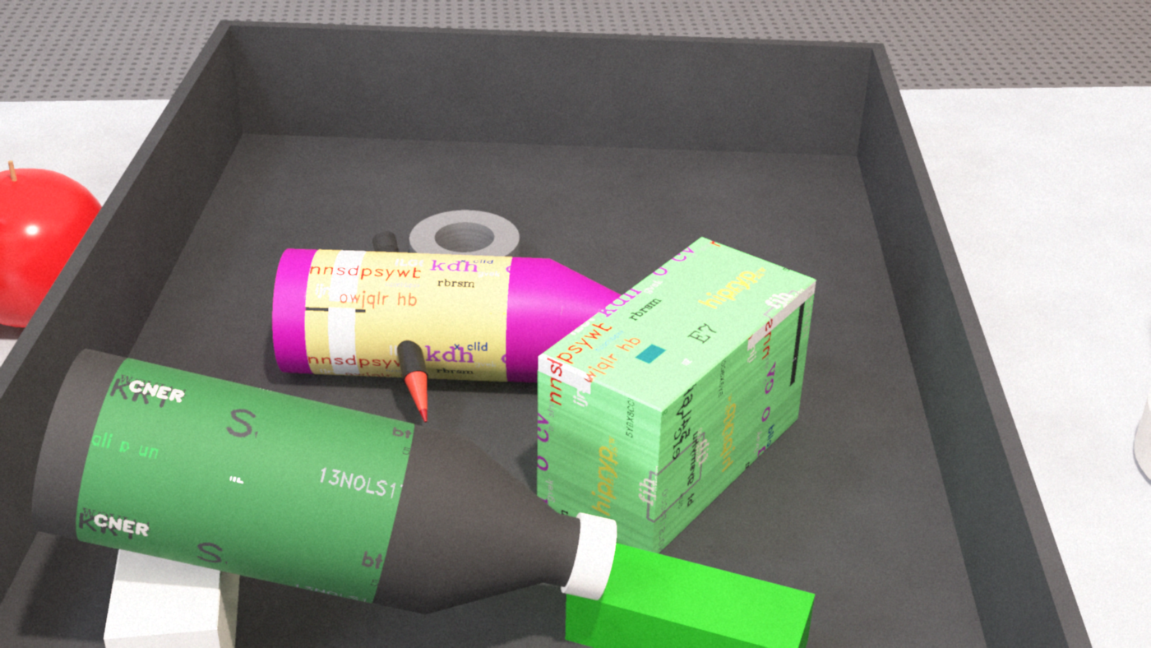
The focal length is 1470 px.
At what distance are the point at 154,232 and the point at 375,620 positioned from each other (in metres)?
0.278

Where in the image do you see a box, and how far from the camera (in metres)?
[672, 391], 0.570 metres

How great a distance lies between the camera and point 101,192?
85.9 centimetres

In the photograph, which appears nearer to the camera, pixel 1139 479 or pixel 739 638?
pixel 739 638

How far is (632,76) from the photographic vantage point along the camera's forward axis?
2.917 ft

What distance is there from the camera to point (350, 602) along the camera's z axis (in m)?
0.579

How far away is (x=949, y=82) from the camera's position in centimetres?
273.0

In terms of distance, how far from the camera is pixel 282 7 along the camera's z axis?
2.968 m

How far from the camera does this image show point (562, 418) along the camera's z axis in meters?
0.597

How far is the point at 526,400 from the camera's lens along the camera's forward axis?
694 millimetres

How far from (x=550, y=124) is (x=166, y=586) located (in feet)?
1.515

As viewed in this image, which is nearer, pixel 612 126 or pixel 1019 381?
pixel 1019 381

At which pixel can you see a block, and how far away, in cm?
[686, 608], 54.6 cm

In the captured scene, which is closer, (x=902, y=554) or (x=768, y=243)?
(x=902, y=554)

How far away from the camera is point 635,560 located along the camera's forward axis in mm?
567

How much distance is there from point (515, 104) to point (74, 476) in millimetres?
471

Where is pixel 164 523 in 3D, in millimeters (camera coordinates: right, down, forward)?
(-140, 68, 498)

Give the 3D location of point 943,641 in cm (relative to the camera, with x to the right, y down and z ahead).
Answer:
(14.3, 12.3, 56.9)

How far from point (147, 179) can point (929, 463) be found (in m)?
0.405
